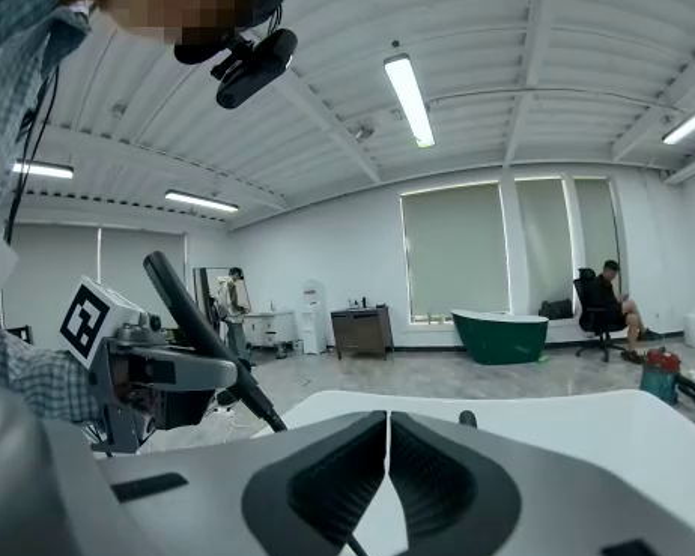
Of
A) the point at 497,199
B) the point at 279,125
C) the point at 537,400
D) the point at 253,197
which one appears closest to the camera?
the point at 537,400

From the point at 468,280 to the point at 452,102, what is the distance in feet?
7.733

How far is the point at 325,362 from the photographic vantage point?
10.700ft

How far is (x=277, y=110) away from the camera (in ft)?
6.767

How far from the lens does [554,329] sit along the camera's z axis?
7.456 feet

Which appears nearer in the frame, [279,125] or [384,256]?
[279,125]

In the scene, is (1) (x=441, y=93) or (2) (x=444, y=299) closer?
(1) (x=441, y=93)

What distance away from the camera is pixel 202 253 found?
4375 mm

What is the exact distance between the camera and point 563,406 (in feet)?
1.712

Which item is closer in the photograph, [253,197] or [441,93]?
[441,93]

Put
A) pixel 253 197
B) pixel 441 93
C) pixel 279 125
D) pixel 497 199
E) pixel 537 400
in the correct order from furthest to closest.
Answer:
pixel 253 197 → pixel 497 199 → pixel 279 125 → pixel 441 93 → pixel 537 400

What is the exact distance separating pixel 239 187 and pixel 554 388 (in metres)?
4.726

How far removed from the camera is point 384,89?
6.069 feet

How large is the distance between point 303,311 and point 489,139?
3871 mm

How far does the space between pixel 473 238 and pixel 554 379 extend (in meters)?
2.231

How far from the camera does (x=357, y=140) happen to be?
265.1cm

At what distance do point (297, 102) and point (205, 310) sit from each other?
3856 mm

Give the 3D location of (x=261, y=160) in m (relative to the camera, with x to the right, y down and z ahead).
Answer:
(-1.201, -1.597, 2.893)

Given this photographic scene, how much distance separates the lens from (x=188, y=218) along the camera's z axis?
419.6 cm

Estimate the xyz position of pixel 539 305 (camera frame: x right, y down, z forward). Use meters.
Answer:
(2.747, 0.360, 2.526)

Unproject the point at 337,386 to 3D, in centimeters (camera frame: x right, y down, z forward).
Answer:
(-13.6, 121.4, 236.6)

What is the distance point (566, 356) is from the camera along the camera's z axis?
1.896 meters

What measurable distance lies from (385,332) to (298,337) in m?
1.867
